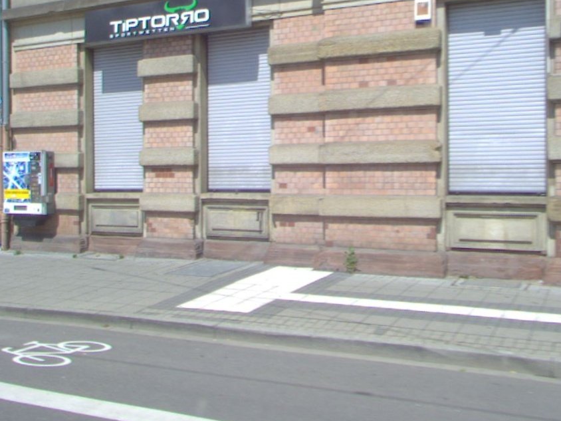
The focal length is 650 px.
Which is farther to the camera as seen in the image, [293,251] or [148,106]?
[148,106]

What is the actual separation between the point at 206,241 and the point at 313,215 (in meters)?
1.91

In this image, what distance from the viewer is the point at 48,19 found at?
11.1 metres

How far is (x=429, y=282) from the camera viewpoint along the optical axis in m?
7.84

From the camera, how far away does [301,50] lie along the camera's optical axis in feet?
29.3

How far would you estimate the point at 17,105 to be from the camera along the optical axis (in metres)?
11.6

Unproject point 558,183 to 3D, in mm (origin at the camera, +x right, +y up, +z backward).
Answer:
(3241, 296, -7520)

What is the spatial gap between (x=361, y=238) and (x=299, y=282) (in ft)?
3.63

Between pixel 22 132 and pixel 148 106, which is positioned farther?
pixel 22 132

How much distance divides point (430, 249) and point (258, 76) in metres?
3.58

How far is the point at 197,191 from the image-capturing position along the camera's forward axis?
393 inches

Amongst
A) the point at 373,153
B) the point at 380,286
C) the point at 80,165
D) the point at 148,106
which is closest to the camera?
the point at 380,286

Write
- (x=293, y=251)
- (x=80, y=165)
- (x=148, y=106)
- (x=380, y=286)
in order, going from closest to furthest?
(x=380, y=286), (x=293, y=251), (x=148, y=106), (x=80, y=165)

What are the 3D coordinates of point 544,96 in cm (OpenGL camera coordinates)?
(319, 132, -773)

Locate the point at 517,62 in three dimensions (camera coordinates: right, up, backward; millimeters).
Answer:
(2904, 1746, -7832)

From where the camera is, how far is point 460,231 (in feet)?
26.7

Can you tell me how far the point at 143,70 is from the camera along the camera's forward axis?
10151mm

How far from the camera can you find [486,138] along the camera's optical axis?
8068 millimetres

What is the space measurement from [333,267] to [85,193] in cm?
470

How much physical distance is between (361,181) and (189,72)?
3174mm

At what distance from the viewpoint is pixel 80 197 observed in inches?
432

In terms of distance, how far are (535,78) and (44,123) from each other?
7904mm
